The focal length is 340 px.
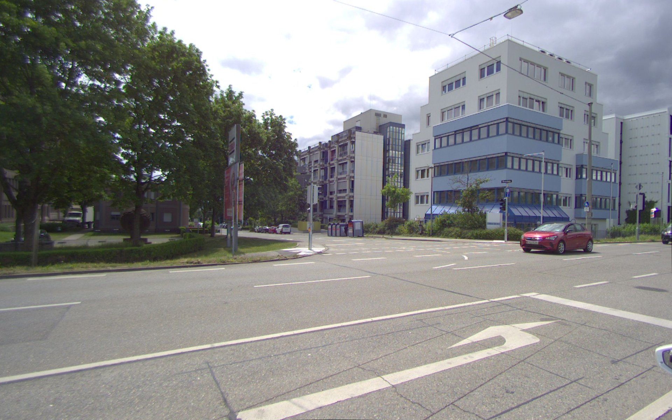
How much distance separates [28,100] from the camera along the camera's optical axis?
1286 cm

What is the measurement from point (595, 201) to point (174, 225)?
190ft

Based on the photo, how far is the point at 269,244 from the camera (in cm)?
2008

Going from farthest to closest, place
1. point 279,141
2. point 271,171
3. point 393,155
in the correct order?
1. point 393,155
2. point 271,171
3. point 279,141

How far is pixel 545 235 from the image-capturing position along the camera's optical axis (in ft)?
52.1

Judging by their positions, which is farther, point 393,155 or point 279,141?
point 393,155

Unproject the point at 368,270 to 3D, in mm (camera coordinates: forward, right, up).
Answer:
(9666, 837, -1548)

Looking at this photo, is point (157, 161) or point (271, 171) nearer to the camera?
point (157, 161)

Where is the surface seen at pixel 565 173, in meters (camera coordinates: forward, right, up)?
(45.19, 29.73, 4.97)

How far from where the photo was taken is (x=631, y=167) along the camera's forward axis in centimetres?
5885

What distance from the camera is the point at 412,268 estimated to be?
33.0ft

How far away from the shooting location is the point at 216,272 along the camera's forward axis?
8.98 meters

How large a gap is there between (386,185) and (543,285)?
3357 cm

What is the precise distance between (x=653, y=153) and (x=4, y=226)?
9144cm

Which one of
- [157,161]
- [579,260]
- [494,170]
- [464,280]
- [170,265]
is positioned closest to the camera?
[464,280]

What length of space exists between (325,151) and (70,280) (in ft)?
228

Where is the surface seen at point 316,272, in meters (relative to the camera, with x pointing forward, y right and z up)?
(9.12, -0.58, -1.51)

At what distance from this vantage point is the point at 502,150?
38.0 meters

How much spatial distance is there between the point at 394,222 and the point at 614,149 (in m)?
47.3

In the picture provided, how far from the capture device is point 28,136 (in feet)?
47.0

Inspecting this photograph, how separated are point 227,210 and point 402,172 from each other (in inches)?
2196

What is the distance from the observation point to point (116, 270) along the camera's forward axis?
9.23m

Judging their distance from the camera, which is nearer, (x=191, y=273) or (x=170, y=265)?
(x=191, y=273)
